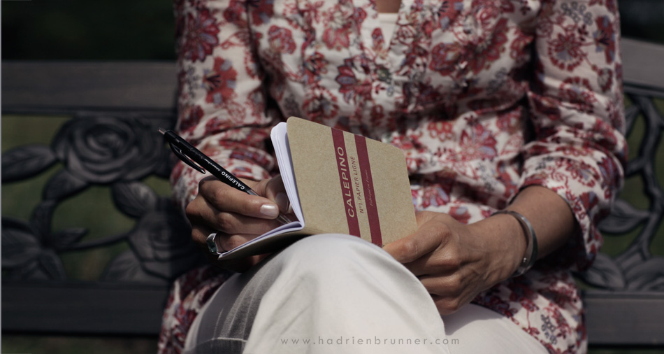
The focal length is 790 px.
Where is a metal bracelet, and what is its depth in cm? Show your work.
Position in the image: (528, 239)
Opposite edges: (518, 213), (530, 268)
Apparent span = sqrt((530 - 518)**2 + (268 - 213)**2) = 56 px
Physical span ~ 5.3 cm
Distance from the camera = focal length * physical span / apparent span = 790 * 5.3 / 56 = 74.8 cm
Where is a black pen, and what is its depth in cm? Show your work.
Position in the image: (207, 164)
Opposite edges: (159, 129), (290, 222)
Apparent span = sqrt((290 - 159)**2 + (222 - 129)**2) = 161 px
Physical span ~ 13.6 cm
Distance from the camera = focal length * physical span / apparent span = 790 * 13.6 / 161 = 66.7 cm
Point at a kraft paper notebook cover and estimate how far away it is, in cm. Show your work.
Position in the image: (337, 187)
Opposite edges: (219, 248), (409, 187)
Apparent span = sqrt((409 - 219)**2 + (248 - 187)**2) = 200 px
Physical span ~ 15.8 cm
Distance from the camera = focal length * physical span / apparent span = 790 * 15.8 / 200 = 62.4 cm
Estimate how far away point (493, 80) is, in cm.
81.8
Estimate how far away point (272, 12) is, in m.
0.818
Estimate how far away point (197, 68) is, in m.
0.846
